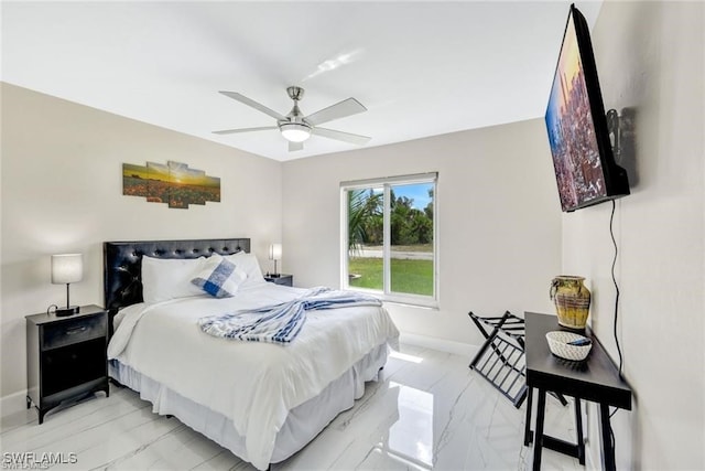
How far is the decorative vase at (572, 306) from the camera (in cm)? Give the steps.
Endpoints: (570, 275), (570, 329)
True size ≈ 29.6 cm
Size in the image = 329 - 275 = 54 px
Focal length ≈ 300 px
Distance from the camera = focal length * true size / size in the image = 300 * 29.6 / 54 = 164.4 cm
